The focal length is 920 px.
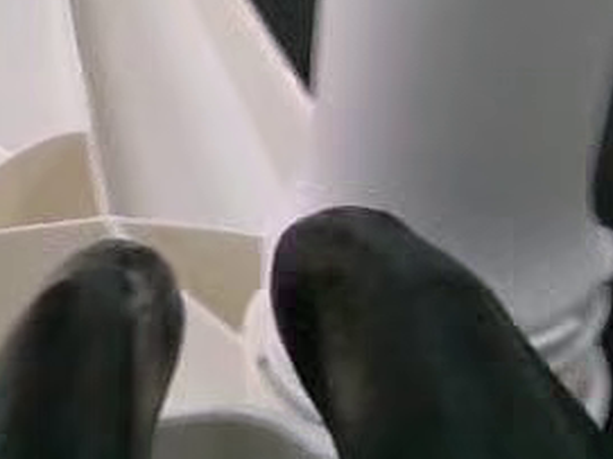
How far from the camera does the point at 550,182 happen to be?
4.70 inches

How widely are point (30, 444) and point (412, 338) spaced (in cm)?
3.2

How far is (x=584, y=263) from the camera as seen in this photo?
133mm

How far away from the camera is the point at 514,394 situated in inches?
2.79

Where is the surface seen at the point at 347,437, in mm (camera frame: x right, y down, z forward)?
(3, 17, 79)

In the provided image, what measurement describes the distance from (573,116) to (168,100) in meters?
0.142

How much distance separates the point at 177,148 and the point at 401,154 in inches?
4.46

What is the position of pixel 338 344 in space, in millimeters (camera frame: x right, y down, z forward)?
(3, 10, 85)

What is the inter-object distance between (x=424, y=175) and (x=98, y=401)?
59 mm

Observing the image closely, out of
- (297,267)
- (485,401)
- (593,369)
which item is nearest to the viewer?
(485,401)

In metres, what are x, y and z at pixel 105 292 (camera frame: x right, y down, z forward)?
(-0.018, 0.006, 0.080)

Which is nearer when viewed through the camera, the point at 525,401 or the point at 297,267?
the point at 525,401

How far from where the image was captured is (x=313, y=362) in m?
0.089

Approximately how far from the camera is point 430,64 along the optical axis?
0.108 m

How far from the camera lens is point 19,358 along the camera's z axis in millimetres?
71

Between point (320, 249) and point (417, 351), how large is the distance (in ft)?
0.073

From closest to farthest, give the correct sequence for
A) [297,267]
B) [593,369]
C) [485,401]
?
1. [485,401]
2. [297,267]
3. [593,369]

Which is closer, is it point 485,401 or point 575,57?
point 485,401

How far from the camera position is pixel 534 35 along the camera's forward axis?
0.106m

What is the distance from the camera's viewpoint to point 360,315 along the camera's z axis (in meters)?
0.084

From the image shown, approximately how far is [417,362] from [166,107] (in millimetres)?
173

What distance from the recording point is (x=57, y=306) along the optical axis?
77mm

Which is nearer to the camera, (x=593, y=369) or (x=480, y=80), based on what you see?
(x=480, y=80)
